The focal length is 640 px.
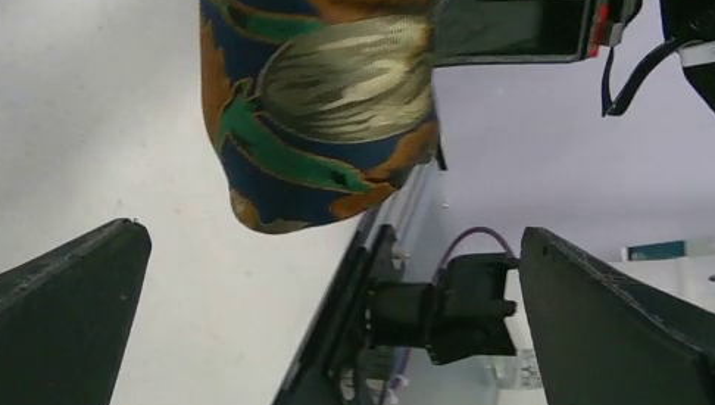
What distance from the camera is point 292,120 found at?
0.488 feet

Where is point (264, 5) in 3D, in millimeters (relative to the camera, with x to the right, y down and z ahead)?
(-21, -44, 141)

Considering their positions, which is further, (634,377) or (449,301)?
(449,301)

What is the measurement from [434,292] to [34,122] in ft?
1.268

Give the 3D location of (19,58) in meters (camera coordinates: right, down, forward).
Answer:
(-0.157, -0.067, 0.290)

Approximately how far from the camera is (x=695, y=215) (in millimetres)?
799

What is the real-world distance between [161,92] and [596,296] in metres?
0.326

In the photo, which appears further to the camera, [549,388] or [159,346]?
[159,346]

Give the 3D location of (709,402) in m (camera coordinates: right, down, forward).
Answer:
(0.038, 0.022, 0.070)

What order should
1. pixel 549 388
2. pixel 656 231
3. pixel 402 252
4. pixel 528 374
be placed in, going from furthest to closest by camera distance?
pixel 528 374
pixel 656 231
pixel 402 252
pixel 549 388

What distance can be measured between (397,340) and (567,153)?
0.357 m

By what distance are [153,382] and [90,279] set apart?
269 mm

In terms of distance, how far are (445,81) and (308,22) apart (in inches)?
26.74

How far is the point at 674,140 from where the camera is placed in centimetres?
74.5

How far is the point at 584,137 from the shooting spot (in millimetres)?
781

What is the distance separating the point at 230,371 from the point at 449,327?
0.678 feet

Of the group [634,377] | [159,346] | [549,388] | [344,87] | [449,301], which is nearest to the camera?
[634,377]

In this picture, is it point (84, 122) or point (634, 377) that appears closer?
point (634, 377)

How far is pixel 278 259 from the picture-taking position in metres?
0.493

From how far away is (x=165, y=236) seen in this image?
0.378 meters

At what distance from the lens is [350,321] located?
587mm

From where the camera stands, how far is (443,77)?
79.6cm

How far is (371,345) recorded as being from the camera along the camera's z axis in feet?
2.039
